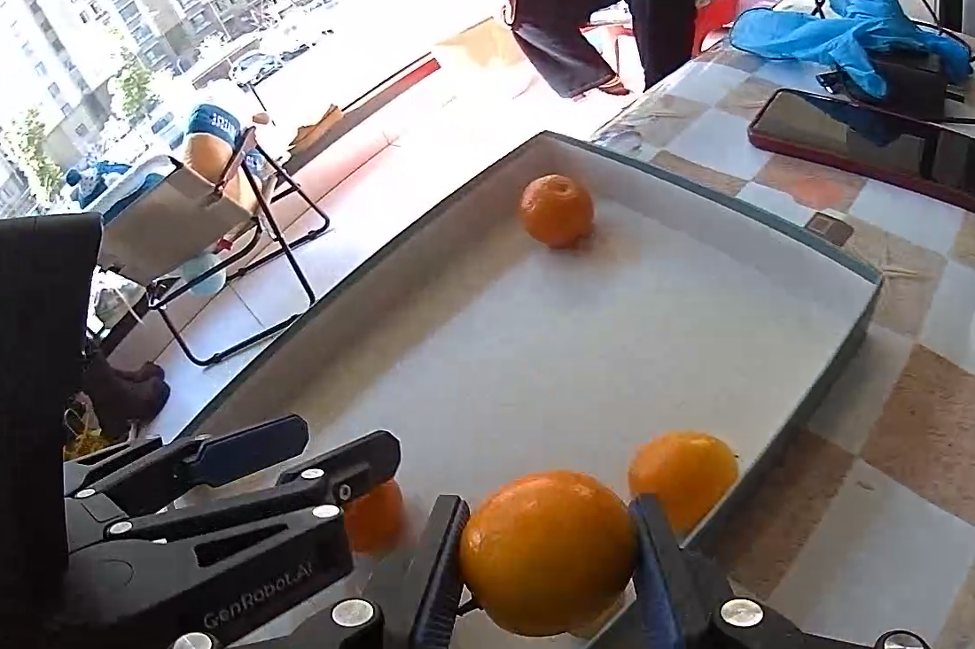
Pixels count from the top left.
direction to move the phone to reach the red case @ x=761, y=141, left or right: left
To reach the orange @ x=549, y=544, the red case @ x=761, y=141 would have to move horizontally in the image, toward the left.
Vertical direction in the photo, the red case @ x=761, y=141 to the orange @ x=549, y=544: down.
the depth move for the orange @ x=549, y=544 to reach the red case @ x=761, y=141, relative to the camera, is farther
The vertical direction in the picture that takes the orange @ x=549, y=544 to the phone is up.
Pushing the phone to the orange @ x=549, y=544 moves it, in depth from the camera, closer
